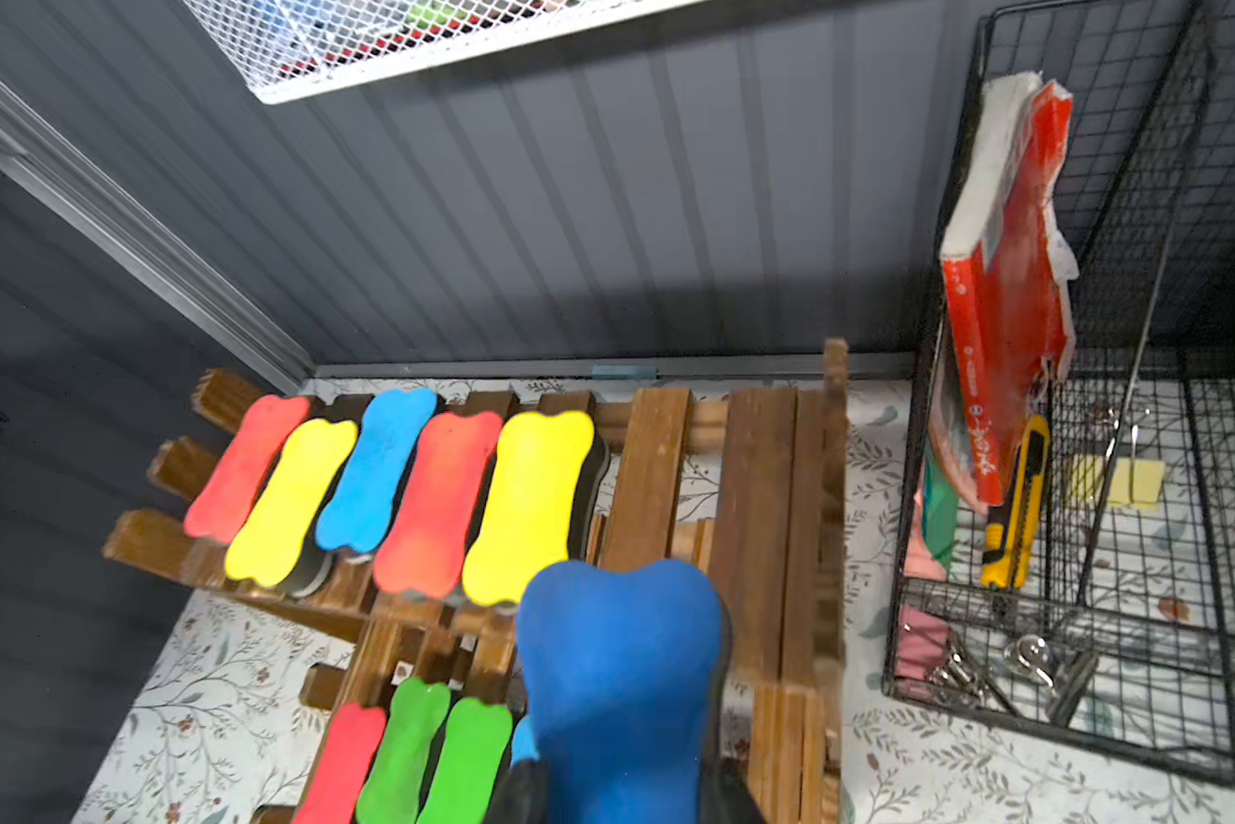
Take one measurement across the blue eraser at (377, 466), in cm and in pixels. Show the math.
Actual size ≈ 6.8 cm
Edge pixels: (343, 546), (410, 391)
Apparent size = √((410 − 343)² + (546 − 391)²) = 169 px
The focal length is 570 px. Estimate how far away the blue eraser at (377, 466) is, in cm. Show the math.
Depth = focal length × actual size / apparent size = 570 × 6.8 / 169 = 22.9 cm
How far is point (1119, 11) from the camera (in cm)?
29.3
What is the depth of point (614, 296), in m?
0.554
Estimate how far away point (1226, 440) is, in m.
0.406
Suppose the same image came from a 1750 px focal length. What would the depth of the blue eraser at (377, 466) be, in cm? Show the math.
Depth = focal length × actual size / apparent size = 1750 × 6.8 / 169 = 70.4 cm
